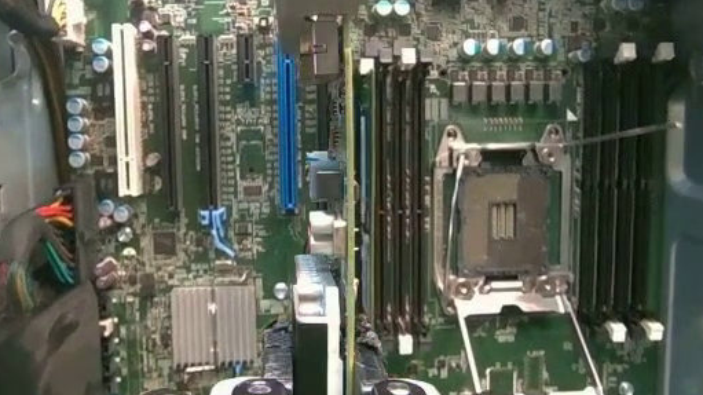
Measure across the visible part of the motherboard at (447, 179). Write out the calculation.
Physical size: about 30.5 cm
Edges: (96, 194), (661, 170)
Apparent size = sqrt((661 - 96)^2 + (194 - 170)^2) = 566 px
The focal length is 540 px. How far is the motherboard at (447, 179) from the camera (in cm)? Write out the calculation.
Depth = focal length * physical size / apparent size = 540 * 30.5 / 566 = 29.1 cm
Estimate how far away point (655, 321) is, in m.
0.288
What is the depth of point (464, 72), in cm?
28.7
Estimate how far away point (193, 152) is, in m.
0.285
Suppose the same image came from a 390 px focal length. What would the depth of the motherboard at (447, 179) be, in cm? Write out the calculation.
Depth = focal length * physical size / apparent size = 390 * 30.5 / 566 = 21.0 cm
